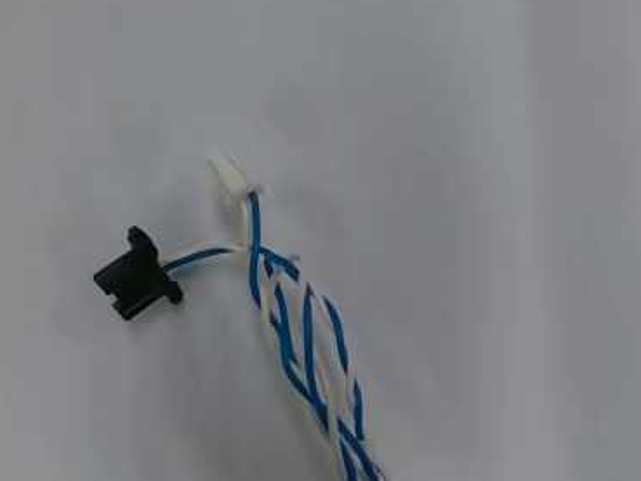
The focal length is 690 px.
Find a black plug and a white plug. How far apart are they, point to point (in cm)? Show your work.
Black plug: pixel (138, 275), depth ~ 11.3 cm
White plug: pixel (230, 179), depth ~ 11.1 cm
Offset across the image ~ 2.2 cm
Depth offset = 11.3 - 11.1 = 0.2 cm
Total distance = sqrt(offset across the image**2 + depth offset**2) = sqrt(2.2**2 + 0.2**2) = 2.2 cm
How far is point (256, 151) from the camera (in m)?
0.11
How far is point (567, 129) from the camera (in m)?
0.11
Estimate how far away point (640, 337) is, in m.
0.12
